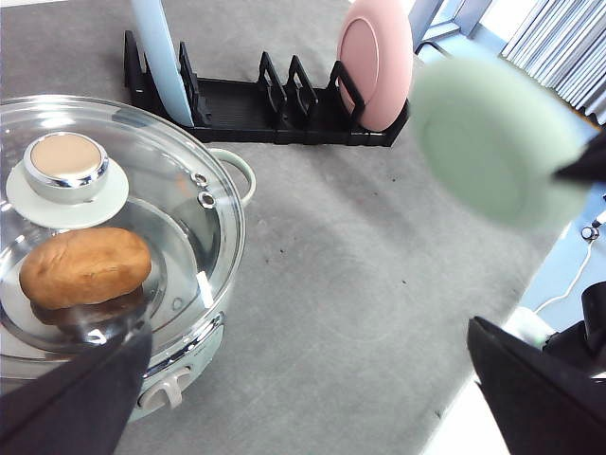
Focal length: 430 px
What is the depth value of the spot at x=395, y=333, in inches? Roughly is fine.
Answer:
roughly 20 in
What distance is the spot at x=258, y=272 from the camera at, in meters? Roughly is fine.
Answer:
roughly 0.50 m
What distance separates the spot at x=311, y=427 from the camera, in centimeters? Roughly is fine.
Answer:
roughly 41 cm
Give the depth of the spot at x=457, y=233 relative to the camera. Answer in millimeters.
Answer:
roughly 660 mm
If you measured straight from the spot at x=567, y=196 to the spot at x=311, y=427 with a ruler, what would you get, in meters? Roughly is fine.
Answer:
roughly 0.31 m
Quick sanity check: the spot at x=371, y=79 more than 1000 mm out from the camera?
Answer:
no
